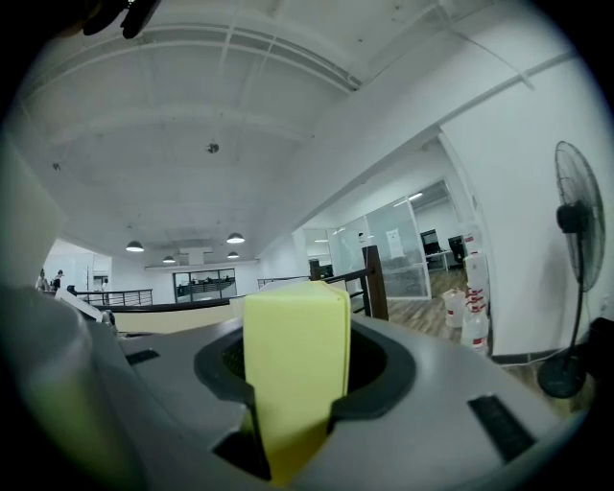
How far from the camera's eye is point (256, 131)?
2045 mm

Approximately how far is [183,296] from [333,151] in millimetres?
8053

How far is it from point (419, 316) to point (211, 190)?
5.303 m

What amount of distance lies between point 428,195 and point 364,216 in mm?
2196

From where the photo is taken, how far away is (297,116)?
1.907m

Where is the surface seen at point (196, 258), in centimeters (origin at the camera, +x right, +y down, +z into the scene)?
(-475.1, 65.6, 523.4)

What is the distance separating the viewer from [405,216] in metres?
2.940

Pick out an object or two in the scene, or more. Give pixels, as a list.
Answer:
- folder [297, 375]

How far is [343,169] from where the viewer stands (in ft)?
5.978

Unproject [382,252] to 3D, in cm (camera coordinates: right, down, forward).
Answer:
(192.9, 25.1, 350.7)

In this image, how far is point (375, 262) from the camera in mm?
1678

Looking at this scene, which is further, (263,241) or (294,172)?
(263,241)

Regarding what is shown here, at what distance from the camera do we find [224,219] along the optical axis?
15.858 feet

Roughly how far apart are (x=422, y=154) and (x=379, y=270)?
2.805 metres

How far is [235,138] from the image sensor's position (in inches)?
81.10

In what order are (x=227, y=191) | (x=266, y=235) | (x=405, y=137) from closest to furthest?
(x=405, y=137), (x=227, y=191), (x=266, y=235)

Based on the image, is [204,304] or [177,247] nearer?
[204,304]

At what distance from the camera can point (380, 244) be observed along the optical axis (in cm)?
354.0
